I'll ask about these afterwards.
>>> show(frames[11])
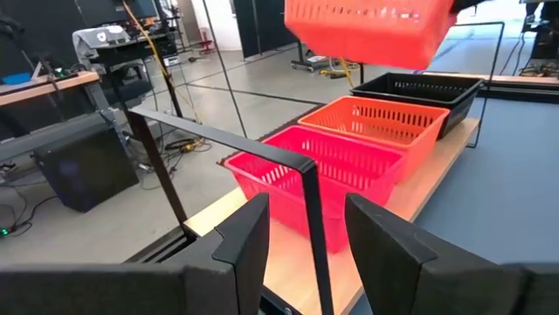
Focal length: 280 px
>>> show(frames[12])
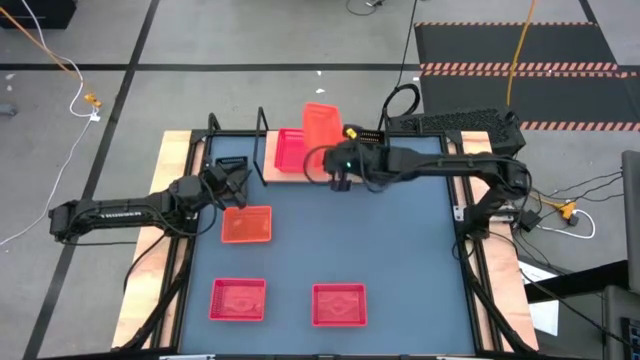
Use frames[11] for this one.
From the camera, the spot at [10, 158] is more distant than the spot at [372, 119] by one hundred thirty-six centimetres.
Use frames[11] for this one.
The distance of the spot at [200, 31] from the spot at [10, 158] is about three hundred ninety-nine centimetres.
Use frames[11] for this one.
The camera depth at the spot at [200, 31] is five hundred five centimetres.
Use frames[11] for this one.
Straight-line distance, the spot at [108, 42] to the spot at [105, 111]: seventy-three centimetres.
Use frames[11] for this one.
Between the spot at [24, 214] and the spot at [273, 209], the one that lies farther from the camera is the spot at [24, 214].
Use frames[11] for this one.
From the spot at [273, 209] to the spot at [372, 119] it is twenty-four centimetres.
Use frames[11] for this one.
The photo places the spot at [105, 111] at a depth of two hundred seven centimetres.
